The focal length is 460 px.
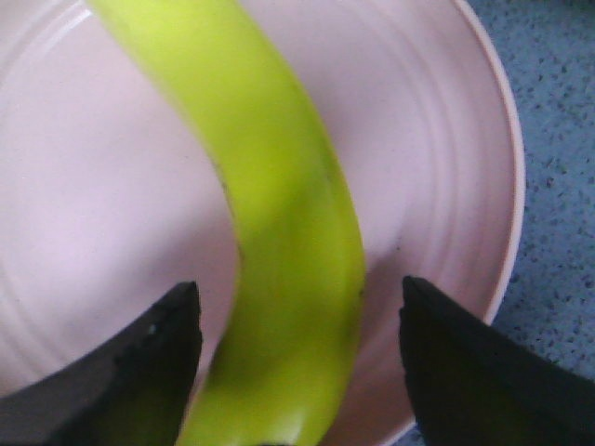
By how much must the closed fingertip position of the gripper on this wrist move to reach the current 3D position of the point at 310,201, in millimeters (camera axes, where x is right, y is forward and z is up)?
(4, 1, 34)

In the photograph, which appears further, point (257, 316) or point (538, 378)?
point (257, 316)

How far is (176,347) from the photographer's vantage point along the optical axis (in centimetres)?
9.3

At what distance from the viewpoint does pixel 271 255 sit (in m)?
0.115

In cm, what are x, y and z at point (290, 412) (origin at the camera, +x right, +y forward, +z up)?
(-0.2, 10.9, -4.9)

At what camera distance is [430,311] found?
94 millimetres

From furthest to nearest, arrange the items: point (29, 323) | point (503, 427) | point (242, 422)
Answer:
point (29, 323) > point (242, 422) > point (503, 427)

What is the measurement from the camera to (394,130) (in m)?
0.158

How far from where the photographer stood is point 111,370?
7.3 cm

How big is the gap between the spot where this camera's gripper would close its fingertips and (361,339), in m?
0.040

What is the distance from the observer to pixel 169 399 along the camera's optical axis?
0.089 m

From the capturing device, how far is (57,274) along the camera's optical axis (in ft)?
0.499

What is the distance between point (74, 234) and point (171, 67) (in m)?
0.071

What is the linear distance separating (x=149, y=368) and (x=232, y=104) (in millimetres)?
68

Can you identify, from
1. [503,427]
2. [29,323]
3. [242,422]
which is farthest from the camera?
[29,323]

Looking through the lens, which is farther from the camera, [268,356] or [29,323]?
[29,323]

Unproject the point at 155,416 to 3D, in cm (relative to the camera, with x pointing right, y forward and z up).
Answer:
(-2.5, 8.2, -3.7)

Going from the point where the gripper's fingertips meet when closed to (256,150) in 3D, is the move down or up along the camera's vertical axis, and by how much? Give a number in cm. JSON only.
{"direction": "up", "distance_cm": 4.7}

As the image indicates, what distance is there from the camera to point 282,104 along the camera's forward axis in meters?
0.121

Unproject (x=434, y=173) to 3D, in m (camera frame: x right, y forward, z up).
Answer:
(0.045, 0.152, 0.010)

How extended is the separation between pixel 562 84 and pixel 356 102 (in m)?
0.076

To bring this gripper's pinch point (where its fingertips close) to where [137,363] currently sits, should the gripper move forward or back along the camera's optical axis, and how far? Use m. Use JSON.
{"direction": "back", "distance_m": 0.041}

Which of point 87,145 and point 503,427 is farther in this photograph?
point 87,145

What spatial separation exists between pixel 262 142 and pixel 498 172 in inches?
2.92

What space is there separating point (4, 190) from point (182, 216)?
6.2 centimetres

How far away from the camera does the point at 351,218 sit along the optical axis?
133 mm

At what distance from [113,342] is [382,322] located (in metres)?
0.090
